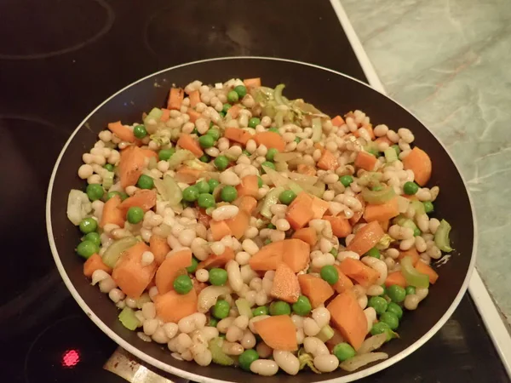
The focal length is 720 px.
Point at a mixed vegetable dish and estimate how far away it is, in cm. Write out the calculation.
Pixel: (258, 228)
Opposite edges: (71, 197), (445, 255)
Size in the image = √((445 - 71)² + (255 - 197)²) = 378 px
Physical size ≈ 23.1 cm
Depth = focal length × physical size / size in the image = 720 × 23.1 / 378 = 44.0 cm
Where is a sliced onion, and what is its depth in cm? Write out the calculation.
Pixel: (362, 361)
Opposite edges: (340, 367), (387, 354)
Size in the image = √((387 - 340)² + (367 - 354)²) = 49 px
Physical size ≈ 2.6 cm
Depth = focal length × physical size / size in the image = 720 × 2.6 / 49 = 38.2 cm
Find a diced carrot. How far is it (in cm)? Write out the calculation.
Pixel: (348, 317)
Opposite edges: (340, 294), (359, 347)
Size in the image = √((359 - 340)² + (347 - 294)²) = 56 px
Physical size ≈ 3.2 cm
Depth = focal length × physical size / size in the image = 720 × 3.2 / 56 = 41.1 cm
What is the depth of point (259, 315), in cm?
40.6
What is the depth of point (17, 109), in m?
0.538
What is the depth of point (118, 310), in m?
0.412
